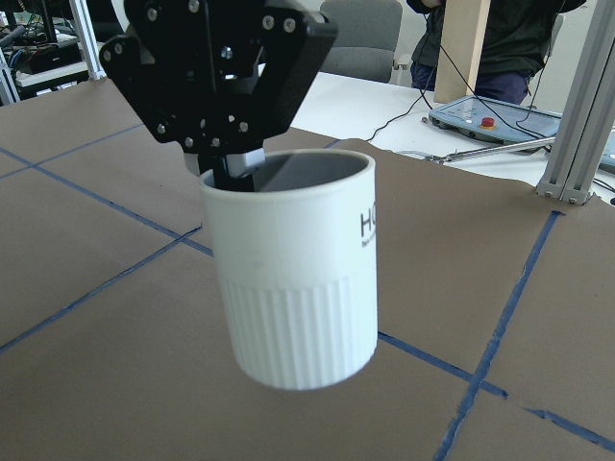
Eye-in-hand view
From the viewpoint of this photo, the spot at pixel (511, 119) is 111.0 cm away.
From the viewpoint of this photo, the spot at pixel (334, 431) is 36.5 cm away.
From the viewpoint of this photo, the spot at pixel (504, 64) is 140.4 cm away.
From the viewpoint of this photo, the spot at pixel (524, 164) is 95.6 cm away.
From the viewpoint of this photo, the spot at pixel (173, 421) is 37.5 cm away.
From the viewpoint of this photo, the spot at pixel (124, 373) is 41.8 cm away.
